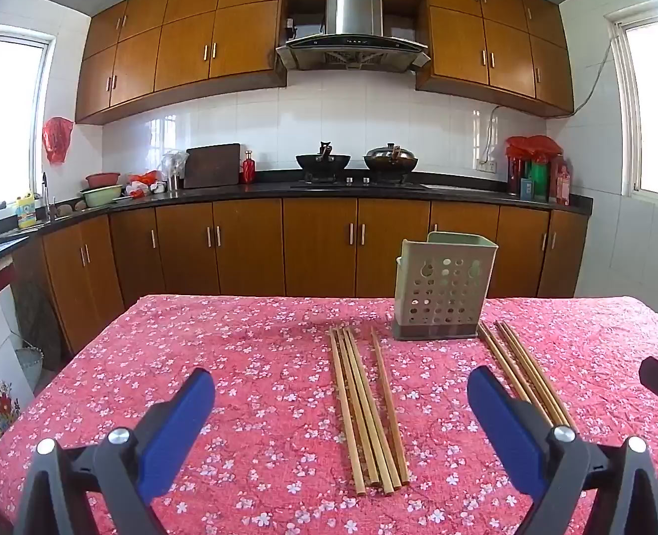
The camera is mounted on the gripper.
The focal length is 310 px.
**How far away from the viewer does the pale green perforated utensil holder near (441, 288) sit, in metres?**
0.39 m

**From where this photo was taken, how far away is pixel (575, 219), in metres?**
1.46 m

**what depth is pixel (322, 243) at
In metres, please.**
1.57 m

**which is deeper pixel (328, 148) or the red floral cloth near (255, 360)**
Pixel (328, 148)

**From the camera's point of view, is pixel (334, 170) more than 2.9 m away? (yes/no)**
No

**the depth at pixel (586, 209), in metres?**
1.43 m

